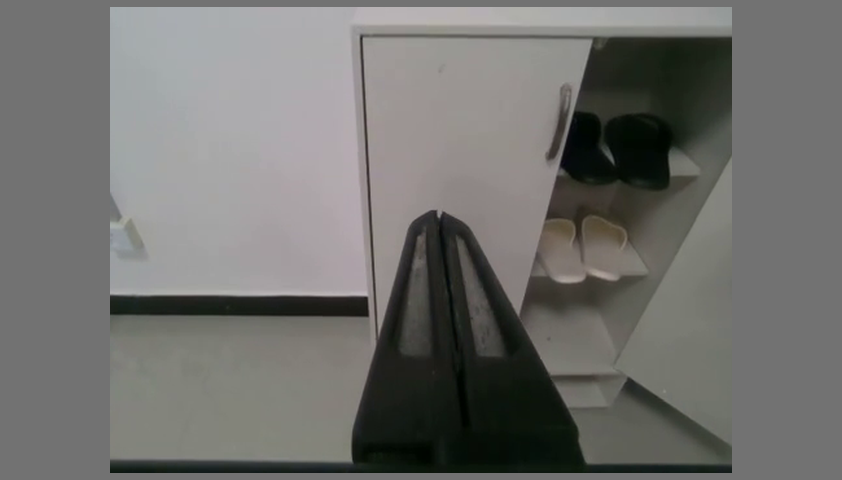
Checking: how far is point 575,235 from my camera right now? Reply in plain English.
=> Depth: 0.898 m.
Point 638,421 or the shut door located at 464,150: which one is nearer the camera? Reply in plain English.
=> The shut door located at 464,150 is closer to the camera.
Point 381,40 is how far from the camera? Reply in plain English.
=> Looks like 0.465 m.
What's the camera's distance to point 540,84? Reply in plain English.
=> Point 540,84 sits about 0.512 m away.
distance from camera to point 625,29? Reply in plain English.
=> 0.473 m.
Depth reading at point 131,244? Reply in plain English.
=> I'd say 0.973 m.
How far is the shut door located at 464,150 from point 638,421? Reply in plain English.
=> About 0.846 m, straight-line.
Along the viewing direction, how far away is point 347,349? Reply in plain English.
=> Roughly 1.096 m.
